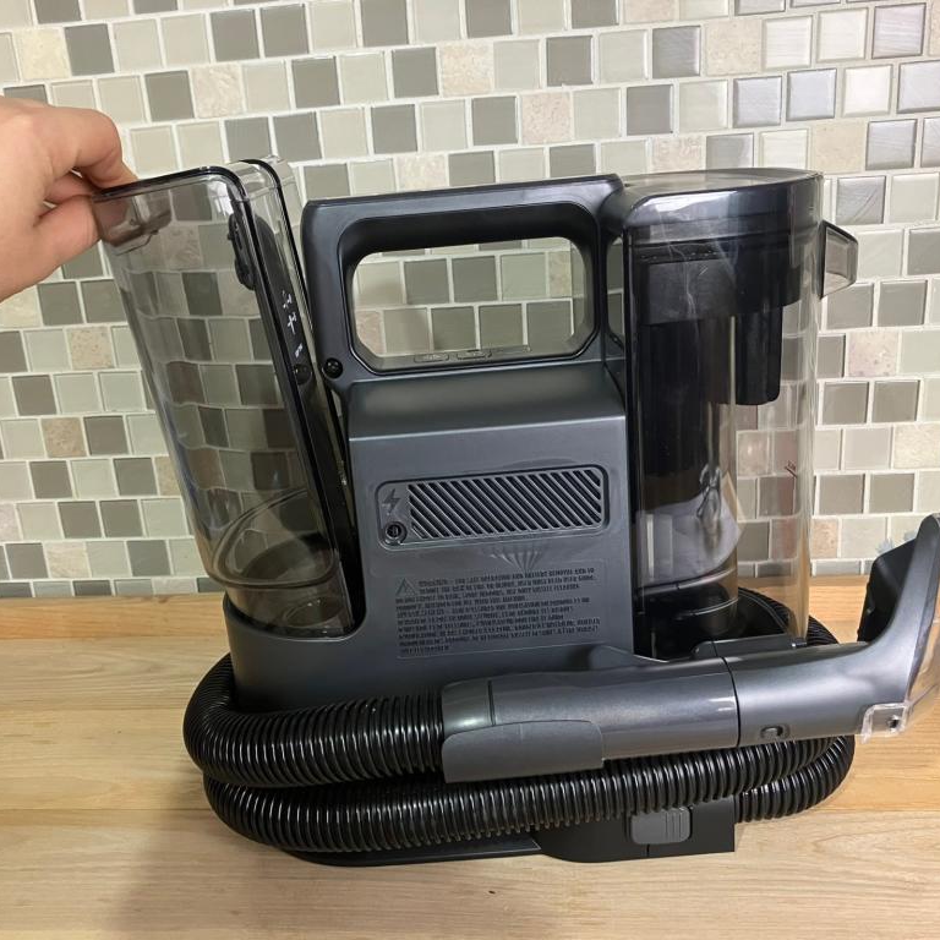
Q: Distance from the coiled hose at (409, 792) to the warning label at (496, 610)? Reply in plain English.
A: The distance is about 3.2 in.
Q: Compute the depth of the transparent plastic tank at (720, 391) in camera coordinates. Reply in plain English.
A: That's 20.6 in.
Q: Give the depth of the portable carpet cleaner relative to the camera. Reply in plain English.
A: About 20.0 in from the camera.
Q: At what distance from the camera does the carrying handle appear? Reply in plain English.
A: Close to 21.5 in.
